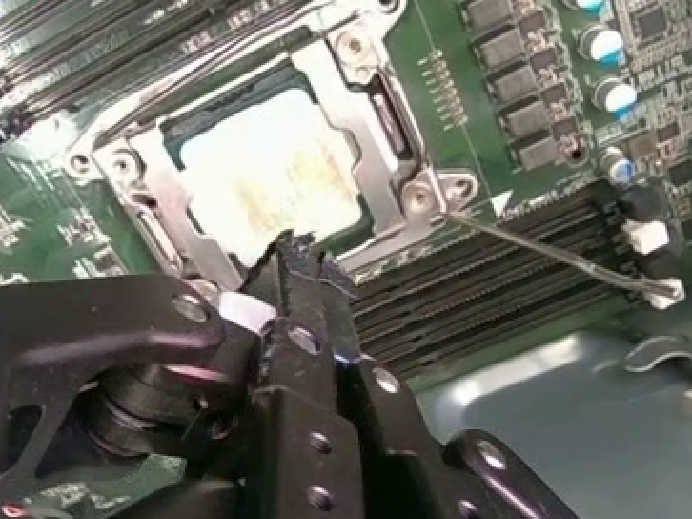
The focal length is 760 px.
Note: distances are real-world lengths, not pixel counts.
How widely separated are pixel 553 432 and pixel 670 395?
3.3cm

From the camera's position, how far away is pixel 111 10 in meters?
0.193

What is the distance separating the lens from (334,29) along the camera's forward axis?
0.200 meters

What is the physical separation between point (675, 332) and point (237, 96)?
14.6 cm

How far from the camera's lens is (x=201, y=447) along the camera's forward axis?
0.354 ft

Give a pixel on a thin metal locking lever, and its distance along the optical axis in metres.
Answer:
[532, 243], 0.234 metres

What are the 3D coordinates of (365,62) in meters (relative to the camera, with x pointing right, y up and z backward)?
(0.004, 0.051, -0.203)

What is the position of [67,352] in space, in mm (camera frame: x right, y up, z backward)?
(-33, -11, -87)

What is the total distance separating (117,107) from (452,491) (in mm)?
150

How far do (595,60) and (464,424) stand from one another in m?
0.112

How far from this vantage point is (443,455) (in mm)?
120

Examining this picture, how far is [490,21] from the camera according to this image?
0.201 m

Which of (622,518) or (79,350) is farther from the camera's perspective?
(622,518)

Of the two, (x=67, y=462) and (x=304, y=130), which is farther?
(x=304, y=130)

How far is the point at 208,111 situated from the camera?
0.672 ft

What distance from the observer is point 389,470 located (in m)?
0.101

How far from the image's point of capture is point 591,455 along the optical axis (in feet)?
0.702

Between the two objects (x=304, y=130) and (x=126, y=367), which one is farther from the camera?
(x=304, y=130)
